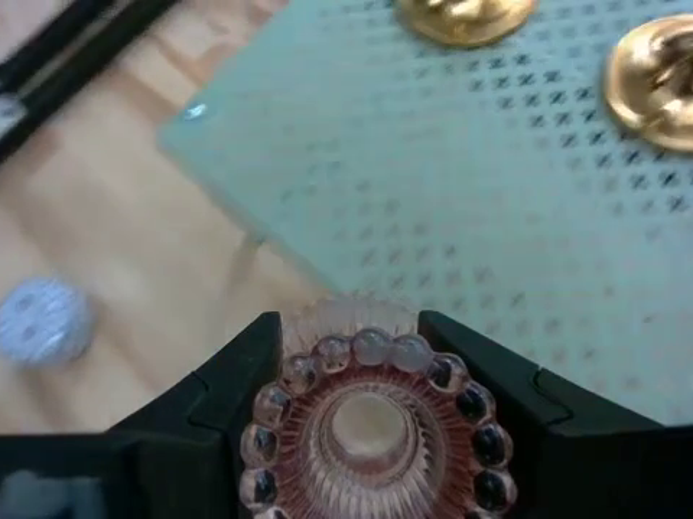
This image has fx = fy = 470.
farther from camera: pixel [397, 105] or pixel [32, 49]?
pixel [32, 49]
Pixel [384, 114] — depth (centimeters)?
22.2
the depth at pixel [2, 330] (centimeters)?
31.0
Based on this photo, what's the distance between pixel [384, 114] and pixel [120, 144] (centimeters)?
28.1
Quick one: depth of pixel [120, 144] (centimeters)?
39.9
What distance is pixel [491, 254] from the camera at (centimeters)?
19.6
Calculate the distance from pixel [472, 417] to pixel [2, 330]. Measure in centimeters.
35.3
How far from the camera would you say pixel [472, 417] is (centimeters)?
7.1
